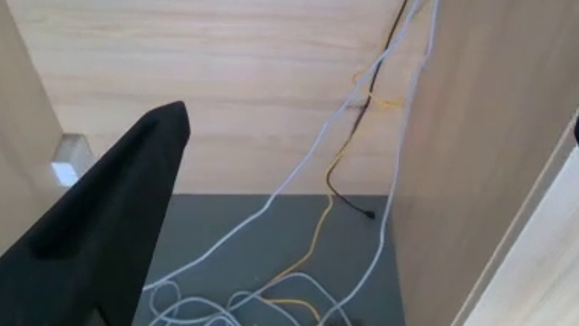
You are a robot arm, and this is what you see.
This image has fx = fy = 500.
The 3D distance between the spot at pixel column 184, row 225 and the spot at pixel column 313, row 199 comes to 0.30 metres.
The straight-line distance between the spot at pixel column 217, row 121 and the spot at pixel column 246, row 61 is 0.17 metres.
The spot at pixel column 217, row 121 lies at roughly 1.11 metres from the camera.
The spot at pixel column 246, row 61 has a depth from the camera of 1.00 metres.
